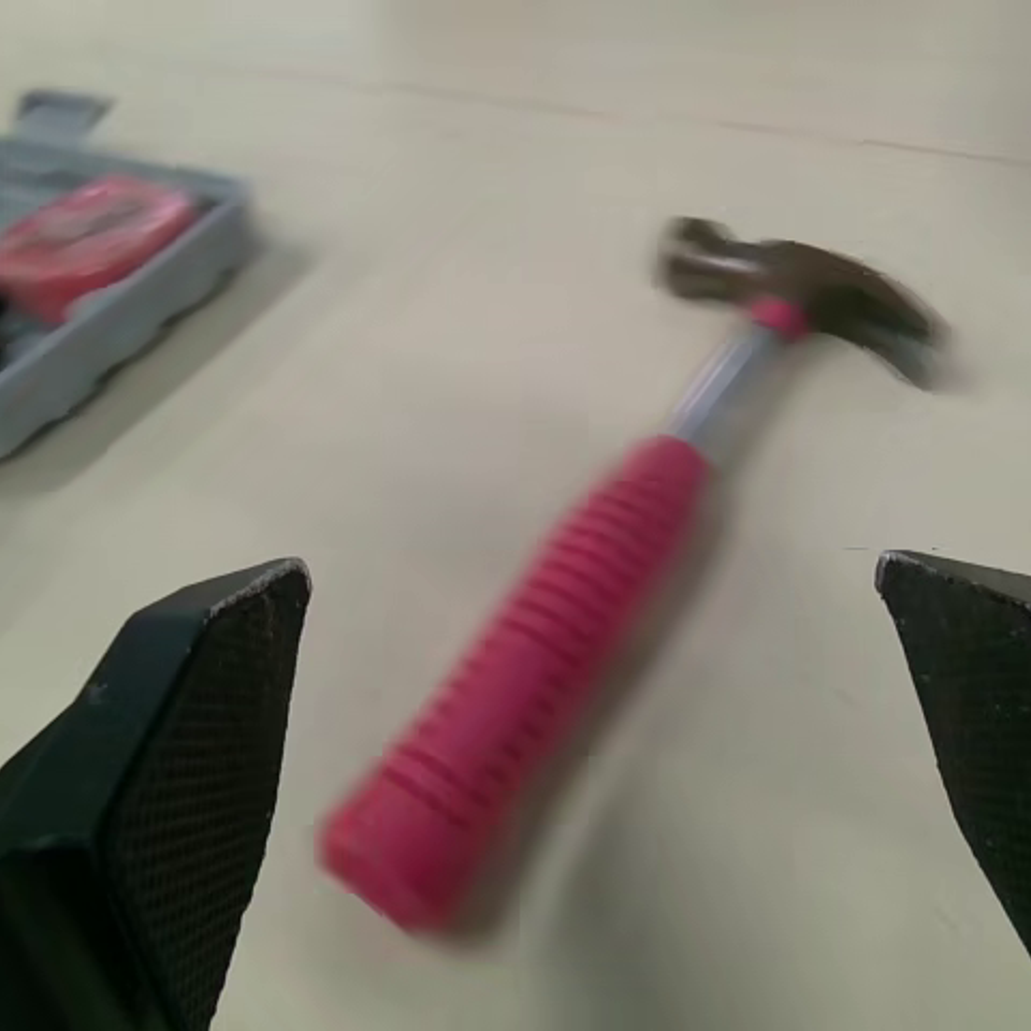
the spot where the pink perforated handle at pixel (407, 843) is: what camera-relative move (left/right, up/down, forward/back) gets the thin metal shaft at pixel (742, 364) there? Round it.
6 cm to the left, 8 cm down, 7 cm back
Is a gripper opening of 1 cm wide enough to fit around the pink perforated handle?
No
